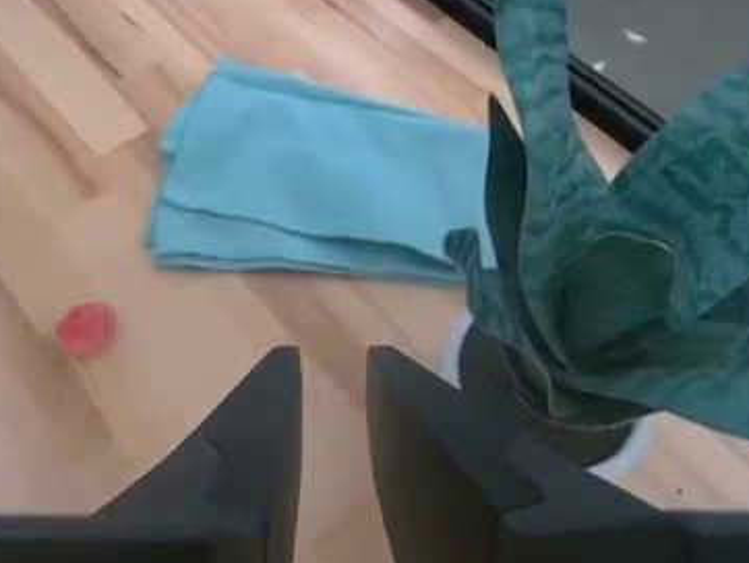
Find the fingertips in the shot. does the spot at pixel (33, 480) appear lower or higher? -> Lower
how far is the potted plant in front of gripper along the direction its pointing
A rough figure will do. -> About 10 centimetres
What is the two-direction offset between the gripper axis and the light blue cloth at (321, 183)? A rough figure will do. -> 2 centimetres to the right, then 5 centimetres down
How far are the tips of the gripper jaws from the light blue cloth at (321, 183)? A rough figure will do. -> About 32 centimetres
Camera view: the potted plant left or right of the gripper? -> Right
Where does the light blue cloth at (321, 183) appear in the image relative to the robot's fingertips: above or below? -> Above
